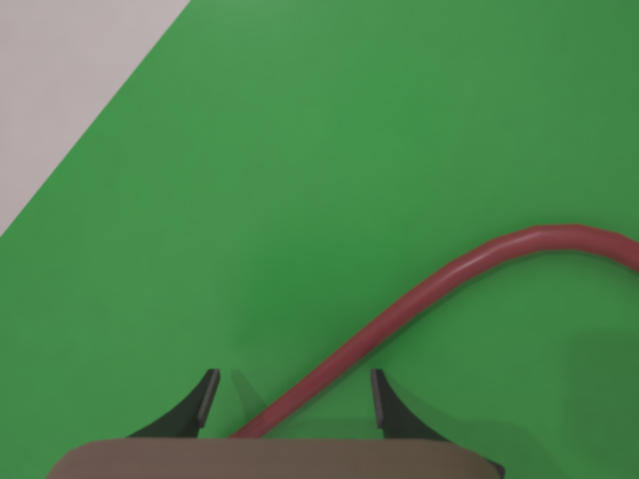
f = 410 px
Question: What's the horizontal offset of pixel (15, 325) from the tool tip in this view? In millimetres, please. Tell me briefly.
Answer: My estimate is 101 mm to the left.

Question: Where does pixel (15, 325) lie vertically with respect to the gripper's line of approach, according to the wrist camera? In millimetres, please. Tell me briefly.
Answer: Around 3 mm up, I think.

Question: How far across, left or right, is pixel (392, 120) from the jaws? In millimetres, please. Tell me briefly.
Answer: I'd say 26 mm to the right.

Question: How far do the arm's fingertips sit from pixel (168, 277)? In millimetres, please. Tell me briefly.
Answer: About 50 mm.

